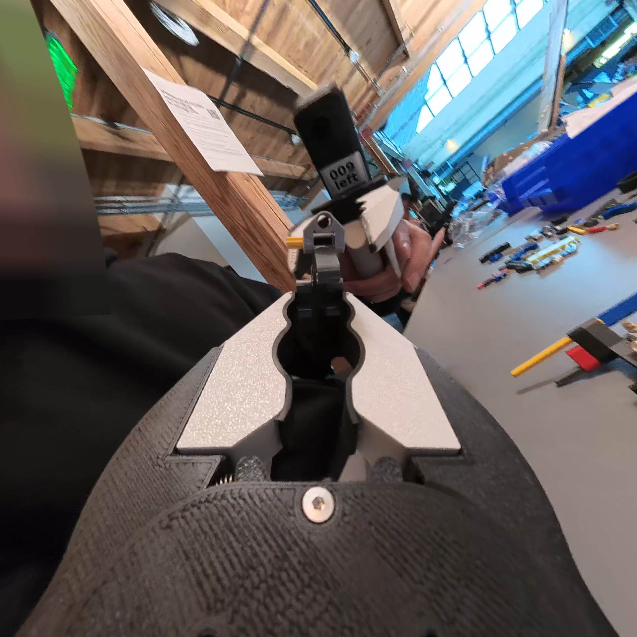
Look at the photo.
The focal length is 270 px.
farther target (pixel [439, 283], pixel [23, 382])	Pixel [439, 283]
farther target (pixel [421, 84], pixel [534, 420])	Pixel [421, 84]
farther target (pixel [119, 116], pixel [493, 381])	Pixel [119, 116]
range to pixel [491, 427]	6.8 centimetres
